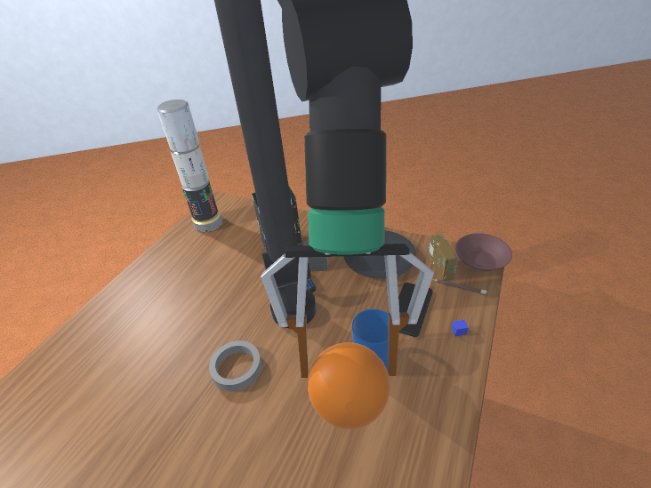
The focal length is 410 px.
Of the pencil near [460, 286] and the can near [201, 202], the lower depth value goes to the pencil.
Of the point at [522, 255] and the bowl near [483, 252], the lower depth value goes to the bowl near [483, 252].
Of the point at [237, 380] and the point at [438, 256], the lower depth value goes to the point at [237, 380].
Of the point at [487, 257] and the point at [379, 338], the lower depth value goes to the point at [379, 338].
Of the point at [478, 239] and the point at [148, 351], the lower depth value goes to the point at [148, 351].
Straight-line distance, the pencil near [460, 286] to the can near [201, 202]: 708 millimeters.
